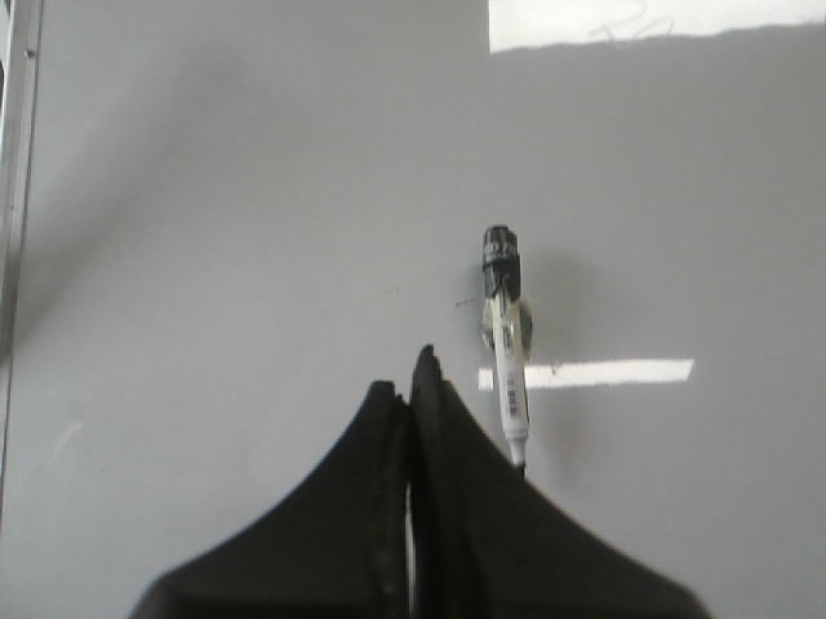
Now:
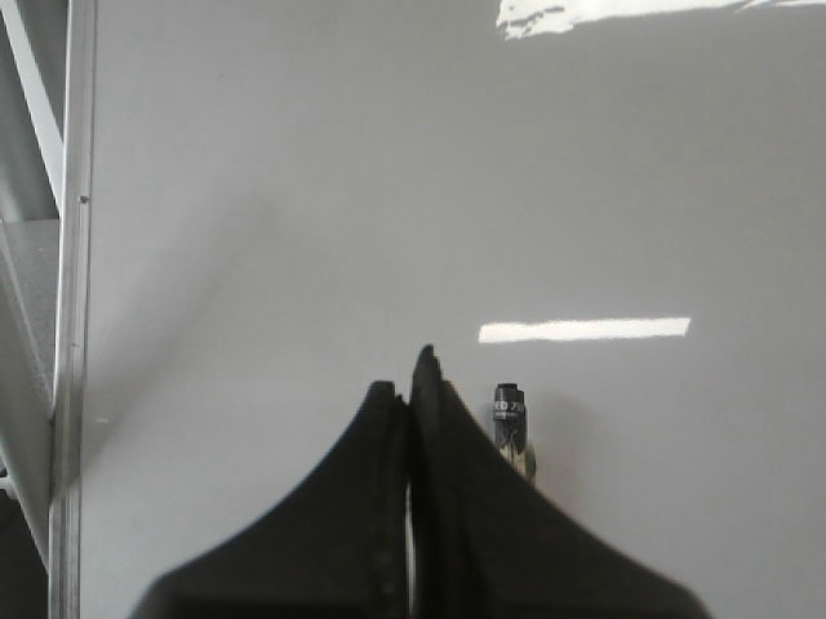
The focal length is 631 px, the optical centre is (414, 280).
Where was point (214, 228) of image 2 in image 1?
[173, 86]
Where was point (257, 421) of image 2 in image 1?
[215, 287]
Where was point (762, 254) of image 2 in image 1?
[775, 99]
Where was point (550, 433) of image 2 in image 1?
[547, 294]
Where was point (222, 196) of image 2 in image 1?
[182, 53]
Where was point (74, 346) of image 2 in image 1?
[12, 209]
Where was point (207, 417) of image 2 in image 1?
[158, 284]
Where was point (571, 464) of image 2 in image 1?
[571, 326]
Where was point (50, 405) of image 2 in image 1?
out of view
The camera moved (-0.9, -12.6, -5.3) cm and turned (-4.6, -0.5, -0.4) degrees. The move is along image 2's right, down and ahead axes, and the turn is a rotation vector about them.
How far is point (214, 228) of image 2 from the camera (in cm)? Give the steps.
In image 1: (173, 86)
Lens distortion: small
With the camera's turn undone = (173, 86) rotated by (4.6, 0.5, 0.4) degrees = (174, 28)
Shift in y = 28 - 228 = -200 px
Pixels from centre = 28 - 280 = -252 px
Depth = (focal length * move down - pixels from centre * move ahead) / shift = (631 * (-12.6) - (-252) * (-5.3)) / (-200) = (-7950.6 - 1335.6) / (-200) = -9286.2 / (-200) = 46.4 cm
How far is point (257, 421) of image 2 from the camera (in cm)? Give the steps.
In image 1: (215, 287)
Lens distortion: small
With the camera's turn undone = (215, 287) rotated by (4.6, 0.5, 0.4) degrees = (221, 235)
Shift in y = 235 - 421 = -186 px
Pixels from centre = 235 - 280 = -45 px
Depth = (focal length * move down - pixels from centre * move ahead) / shift = (631 * (-12.6) - (-45) * (-5.3)) / (-186) = (-7950.6 - 238.5) / (-186) = -8189.1 / (-186) = 44.0 cm
